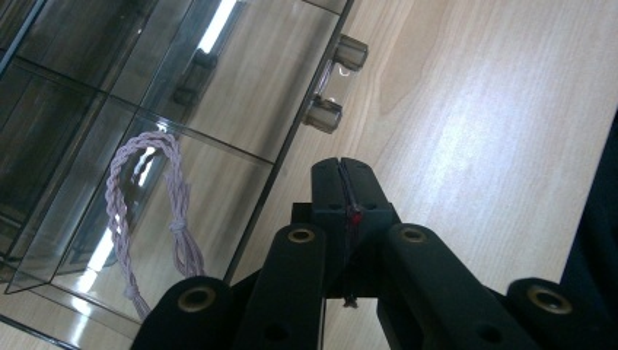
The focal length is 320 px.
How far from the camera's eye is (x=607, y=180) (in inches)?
7.36

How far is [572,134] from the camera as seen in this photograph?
0.18 m

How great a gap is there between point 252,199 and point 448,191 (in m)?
0.11

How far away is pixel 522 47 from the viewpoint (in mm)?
193

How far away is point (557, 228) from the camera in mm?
177

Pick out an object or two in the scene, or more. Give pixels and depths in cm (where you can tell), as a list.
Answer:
- smoky clear drawer box (219, 80)
- wooden counter (474, 131): 18.7 cm

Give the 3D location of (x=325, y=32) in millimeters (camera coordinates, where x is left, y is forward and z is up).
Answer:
(-11, 202, 91)

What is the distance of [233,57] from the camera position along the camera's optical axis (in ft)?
0.66

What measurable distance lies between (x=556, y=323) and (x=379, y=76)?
167mm

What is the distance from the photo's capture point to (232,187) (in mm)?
190

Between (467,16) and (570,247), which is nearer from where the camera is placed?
(570,247)

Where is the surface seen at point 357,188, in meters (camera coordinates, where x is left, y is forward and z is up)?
(-0.014, 0.091, -0.004)

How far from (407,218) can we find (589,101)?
12.9cm

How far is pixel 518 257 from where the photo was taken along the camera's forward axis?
6.92 inches

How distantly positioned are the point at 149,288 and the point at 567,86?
0.28 metres

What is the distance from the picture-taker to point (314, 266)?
0.212ft
